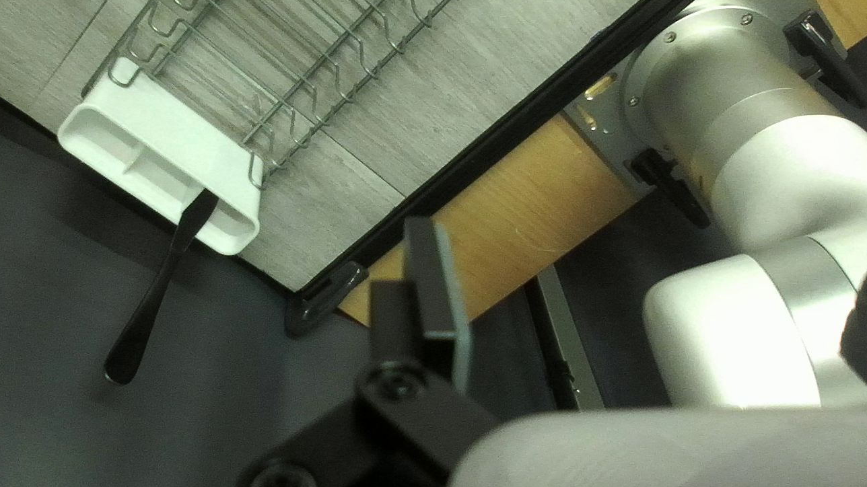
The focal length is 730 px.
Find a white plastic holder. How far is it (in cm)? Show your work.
Location: (133, 131)
Endpoints: (86, 96), (258, 226)
Apparent span = √((258 - 86)² + (226 - 96)²) = 216 px
True span ≈ 15.4 cm
Depth = focal length × true span / apparent span = 730 × 15.4 / 216 = 52.0 cm
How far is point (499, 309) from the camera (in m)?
0.937
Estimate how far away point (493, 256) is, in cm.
70.5
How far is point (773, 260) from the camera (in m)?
0.361
